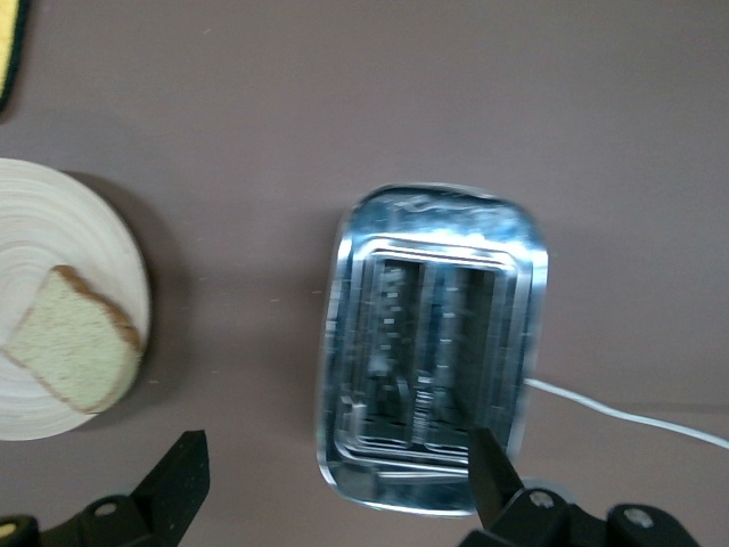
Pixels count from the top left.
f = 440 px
hmm, the slice @ (80, 344)... left of my hand or right?
Answer: The slice @ (80, 344) is positioned to the gripper's left.
How far should the end effector advance along its axis to be level with the slice @ (80, 344)?
Answer: Along where the gripper points, the separation between its tips and the slice @ (80, 344) is 303 mm.
